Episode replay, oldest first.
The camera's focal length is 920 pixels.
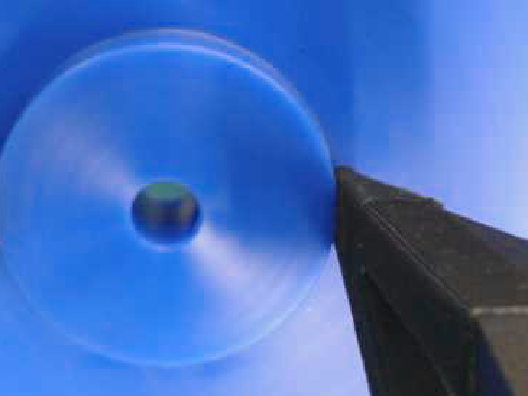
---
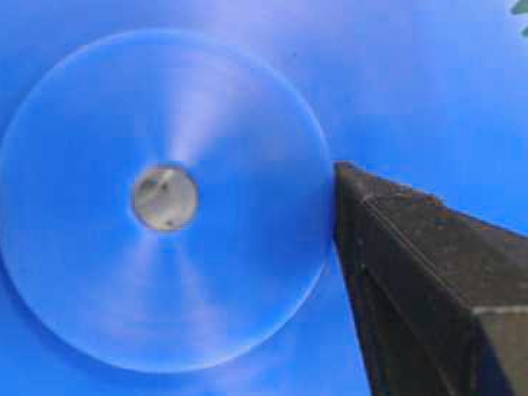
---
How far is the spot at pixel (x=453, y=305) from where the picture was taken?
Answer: 10.7 centimetres
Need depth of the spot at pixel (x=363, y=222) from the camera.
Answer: 14.3 centimetres
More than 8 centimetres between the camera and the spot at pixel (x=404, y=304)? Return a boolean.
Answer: true
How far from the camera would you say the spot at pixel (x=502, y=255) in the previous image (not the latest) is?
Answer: 11.7 centimetres
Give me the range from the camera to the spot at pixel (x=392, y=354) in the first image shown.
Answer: 13.8 centimetres
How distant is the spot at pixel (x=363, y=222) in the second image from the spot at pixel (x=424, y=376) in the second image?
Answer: 2.5 centimetres
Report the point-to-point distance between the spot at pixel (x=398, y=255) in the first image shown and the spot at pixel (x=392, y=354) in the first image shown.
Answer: 2.1 centimetres
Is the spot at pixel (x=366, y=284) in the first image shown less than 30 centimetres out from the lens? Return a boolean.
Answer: true
